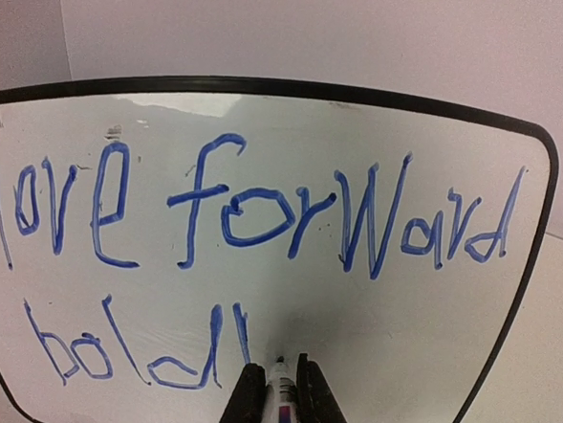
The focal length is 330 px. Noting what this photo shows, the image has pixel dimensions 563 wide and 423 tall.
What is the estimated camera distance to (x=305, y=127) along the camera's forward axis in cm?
11.0

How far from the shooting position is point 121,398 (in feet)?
0.476

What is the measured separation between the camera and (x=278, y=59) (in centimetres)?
45.0

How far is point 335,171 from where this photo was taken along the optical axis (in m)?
0.115

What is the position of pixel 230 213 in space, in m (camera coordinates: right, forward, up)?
(-0.018, 0.118, -0.001)

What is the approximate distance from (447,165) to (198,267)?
0.105 meters

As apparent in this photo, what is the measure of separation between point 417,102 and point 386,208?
4.1cm

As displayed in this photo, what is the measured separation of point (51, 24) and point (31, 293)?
699 millimetres

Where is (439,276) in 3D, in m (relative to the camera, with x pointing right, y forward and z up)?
(0.068, 0.129, -0.028)

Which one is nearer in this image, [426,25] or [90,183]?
[90,183]

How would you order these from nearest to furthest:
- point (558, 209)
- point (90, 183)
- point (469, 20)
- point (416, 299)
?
point (90, 183)
point (416, 299)
point (469, 20)
point (558, 209)

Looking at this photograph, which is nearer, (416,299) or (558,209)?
(416,299)

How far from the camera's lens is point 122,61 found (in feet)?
1.805

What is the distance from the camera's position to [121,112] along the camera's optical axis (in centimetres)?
10.4

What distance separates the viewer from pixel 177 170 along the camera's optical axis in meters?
0.112

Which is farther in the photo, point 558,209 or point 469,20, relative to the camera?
point 558,209

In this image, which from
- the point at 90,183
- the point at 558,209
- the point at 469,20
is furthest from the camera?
the point at 558,209

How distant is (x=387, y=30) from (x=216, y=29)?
0.257m

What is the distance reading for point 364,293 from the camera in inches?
5.10

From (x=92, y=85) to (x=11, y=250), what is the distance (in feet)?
0.288

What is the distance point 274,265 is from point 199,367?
6.5cm

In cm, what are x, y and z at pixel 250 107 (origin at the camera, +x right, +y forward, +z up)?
(-1.0, 10.7, 3.5)

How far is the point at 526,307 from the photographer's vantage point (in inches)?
11.58
